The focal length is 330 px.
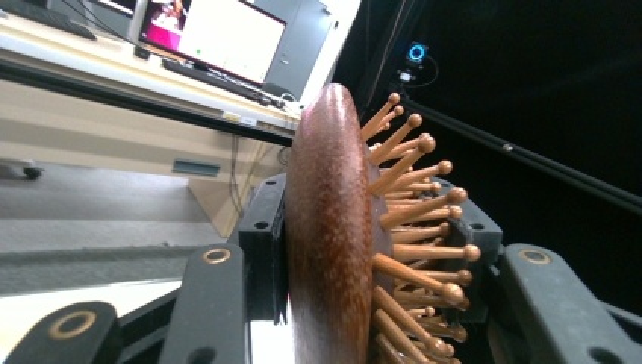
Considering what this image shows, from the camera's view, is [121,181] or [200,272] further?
[121,181]

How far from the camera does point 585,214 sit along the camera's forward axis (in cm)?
95.3

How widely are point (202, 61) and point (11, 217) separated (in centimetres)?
99.3

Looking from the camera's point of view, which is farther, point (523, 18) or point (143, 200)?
point (143, 200)

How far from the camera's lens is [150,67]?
4.135 ft

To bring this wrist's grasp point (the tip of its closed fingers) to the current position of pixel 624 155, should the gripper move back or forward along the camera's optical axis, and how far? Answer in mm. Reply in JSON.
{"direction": "forward", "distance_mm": 779}

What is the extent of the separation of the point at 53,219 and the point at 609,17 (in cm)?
206.2

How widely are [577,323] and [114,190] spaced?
1970mm

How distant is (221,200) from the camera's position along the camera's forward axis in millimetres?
1752

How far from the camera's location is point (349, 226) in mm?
71

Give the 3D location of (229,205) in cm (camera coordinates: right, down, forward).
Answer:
(-48.0, 12.1, 171.0)

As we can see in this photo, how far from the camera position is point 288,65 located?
469.5 centimetres

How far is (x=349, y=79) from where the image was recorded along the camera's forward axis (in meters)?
1.36

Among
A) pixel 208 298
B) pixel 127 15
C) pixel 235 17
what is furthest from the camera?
pixel 235 17

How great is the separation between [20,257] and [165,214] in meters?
0.63

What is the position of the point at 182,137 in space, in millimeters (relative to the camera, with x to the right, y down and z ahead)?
(-579, -187, 1364)

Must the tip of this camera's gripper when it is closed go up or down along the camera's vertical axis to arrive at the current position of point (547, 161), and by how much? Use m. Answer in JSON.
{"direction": "up", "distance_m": 0.071}

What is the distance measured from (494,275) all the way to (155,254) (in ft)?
5.12

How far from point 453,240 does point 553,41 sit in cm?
127.4

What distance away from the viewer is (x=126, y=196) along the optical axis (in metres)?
1.69

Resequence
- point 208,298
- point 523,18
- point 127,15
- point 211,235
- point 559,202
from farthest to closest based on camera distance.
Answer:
1. point 211,235
2. point 127,15
3. point 523,18
4. point 559,202
5. point 208,298

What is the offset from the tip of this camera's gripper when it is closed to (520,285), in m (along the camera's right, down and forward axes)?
(0.031, 0.014, -0.047)

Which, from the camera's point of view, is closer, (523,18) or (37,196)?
(523,18)

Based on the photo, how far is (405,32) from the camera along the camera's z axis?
1324 mm

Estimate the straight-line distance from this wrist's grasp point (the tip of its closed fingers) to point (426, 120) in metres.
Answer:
1.31

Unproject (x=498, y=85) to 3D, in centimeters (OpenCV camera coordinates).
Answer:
(63.2, -34.4, 116.5)

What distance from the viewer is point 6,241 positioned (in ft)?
3.75
